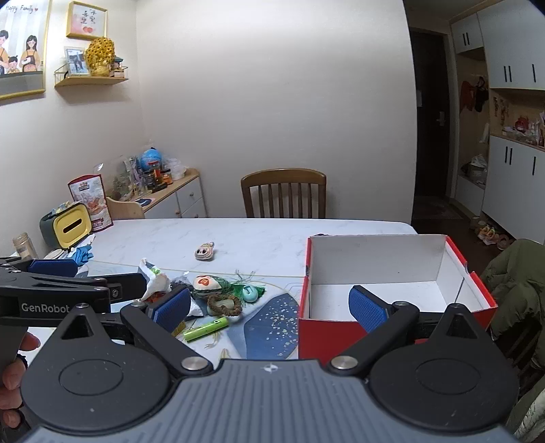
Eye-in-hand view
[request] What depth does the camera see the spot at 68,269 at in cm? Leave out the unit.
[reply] 19.4
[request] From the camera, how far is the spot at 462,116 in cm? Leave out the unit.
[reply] 215.7
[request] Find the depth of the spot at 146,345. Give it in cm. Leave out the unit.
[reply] 6.4
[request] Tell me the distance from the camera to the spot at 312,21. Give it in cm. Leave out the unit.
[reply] 103.3
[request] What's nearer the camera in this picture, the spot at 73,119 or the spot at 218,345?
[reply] spot at 218,345
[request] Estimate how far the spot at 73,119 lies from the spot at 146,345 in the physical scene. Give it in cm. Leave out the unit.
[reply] 131.7
